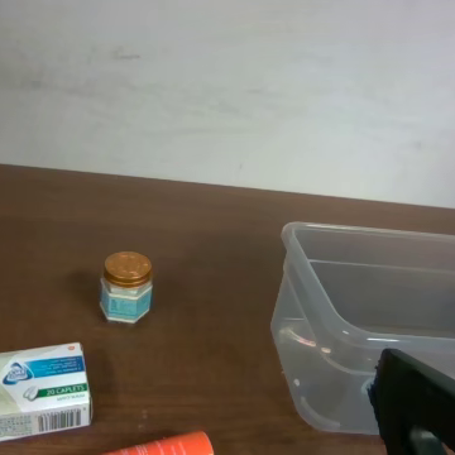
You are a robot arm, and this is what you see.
Q: how far left-right is the jar relative to the hand
A: Left 4.3 centimeters.
Q: Distance from the jaw tips to the jar along the approach axis?
A: 20.8 centimeters.
Q: Up or down from the gripper's aim in the wrist cam: how far to the box at column 33, row 379?
A: Down 12.9 centimeters.
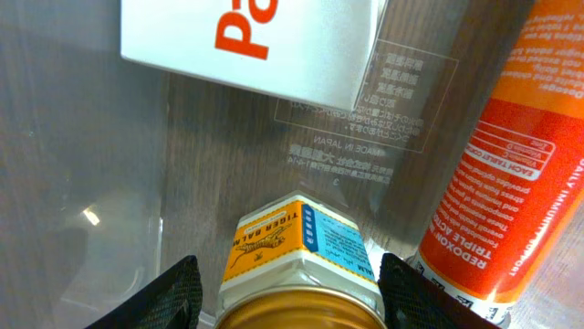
Q: Up or down from the gripper's aim in the wrist cam: how far to the container at column 298, row 249?
A: Up 2.1 centimeters.
